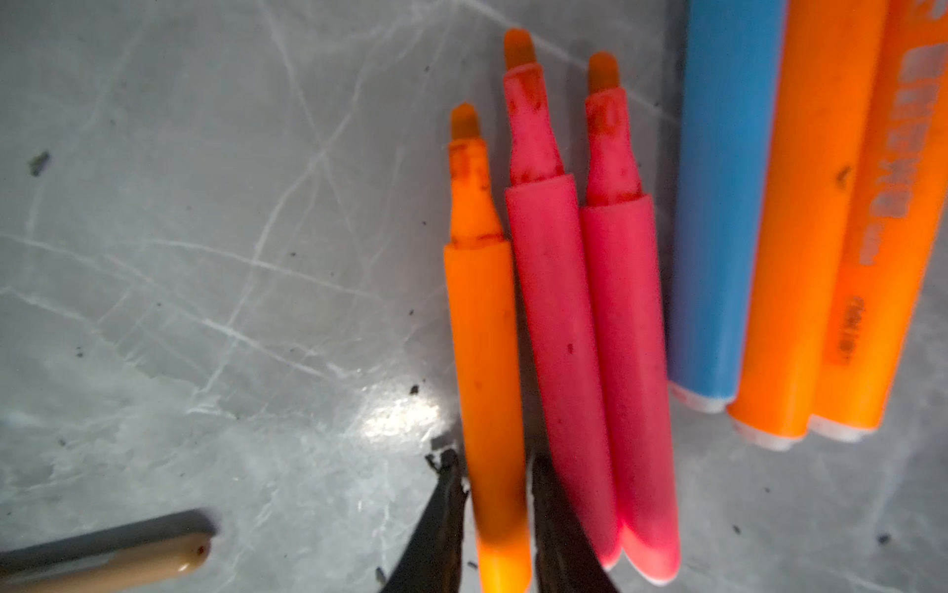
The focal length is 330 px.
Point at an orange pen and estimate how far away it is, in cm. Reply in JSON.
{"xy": [479, 256], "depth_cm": 6.8}
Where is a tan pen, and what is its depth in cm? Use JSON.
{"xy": [133, 567], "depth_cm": 10.4}
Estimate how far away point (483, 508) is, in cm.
8.1
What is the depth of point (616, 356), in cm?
7.3
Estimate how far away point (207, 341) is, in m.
0.091
